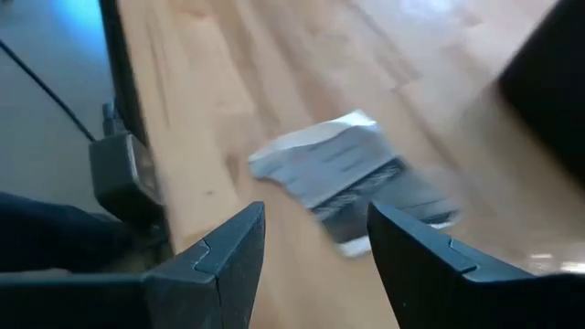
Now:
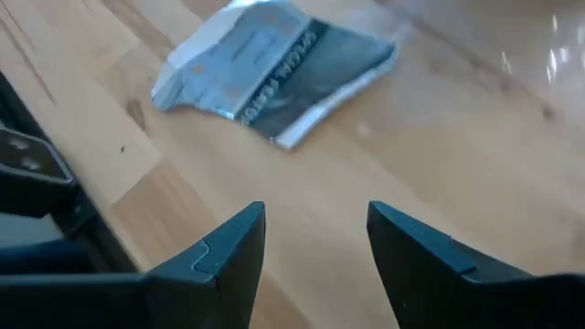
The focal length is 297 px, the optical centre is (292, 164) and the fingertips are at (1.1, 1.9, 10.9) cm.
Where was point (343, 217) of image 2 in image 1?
out of view
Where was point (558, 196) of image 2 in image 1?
out of view
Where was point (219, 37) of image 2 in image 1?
[320, 140]
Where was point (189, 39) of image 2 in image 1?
[297, 132]
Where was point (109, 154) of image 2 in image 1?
[196, 192]
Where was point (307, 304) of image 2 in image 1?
out of view
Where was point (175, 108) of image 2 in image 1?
[267, 180]
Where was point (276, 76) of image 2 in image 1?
[355, 191]
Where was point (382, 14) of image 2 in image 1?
[452, 178]
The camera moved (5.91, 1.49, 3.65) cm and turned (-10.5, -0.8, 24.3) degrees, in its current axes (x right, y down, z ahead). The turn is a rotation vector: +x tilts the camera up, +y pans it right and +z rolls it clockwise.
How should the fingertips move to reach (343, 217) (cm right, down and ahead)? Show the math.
Match in image 1: out of view, so can't triangulate
Depth ≈ 16.2 cm
Right of the camera = (x - centre x) * depth / focal length = (343 - 292) * 16.2 / 297 = 2.8 cm
Down from the camera = (y - centre y) * depth / focal length = (217 - 164) * 16.2 / 297 = 2.9 cm
From the fingertips = (right, down, depth) - fingertips = (2.8, 2.9, 16.2) - (1.1, 1.9, 10.9) = (1.7, 1.0, 5.3) cm
Is that point where the fingertips would close? no
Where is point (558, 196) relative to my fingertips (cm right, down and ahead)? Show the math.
Match in image 1: out of view, so can't triangulate
Depth ≈ 15.0 cm
Right of the camera ≈ 13.7 cm
Down from the camera ≈ 1.6 cm
From the fingertips = (right, down, depth) - fingertips = (13.7, 1.6, 15.0) - (1.1, 1.9, 10.9) = (12.6, -0.3, 4.1) cm
Is that point where the fingertips would close? no
